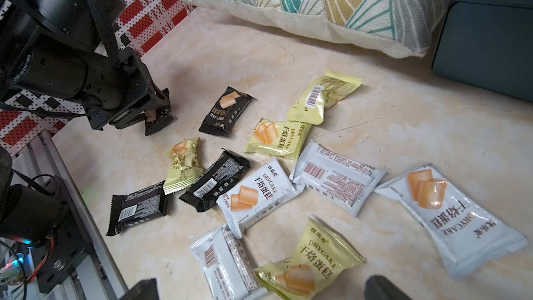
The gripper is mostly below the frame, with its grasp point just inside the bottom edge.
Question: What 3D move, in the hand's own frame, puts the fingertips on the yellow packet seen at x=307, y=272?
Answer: right by 36 mm / down by 54 mm / forward by 57 mm

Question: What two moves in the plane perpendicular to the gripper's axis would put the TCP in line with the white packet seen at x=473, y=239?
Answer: right by 153 mm / down by 26 mm

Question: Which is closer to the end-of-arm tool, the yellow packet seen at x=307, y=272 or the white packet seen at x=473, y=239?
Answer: yellow packet

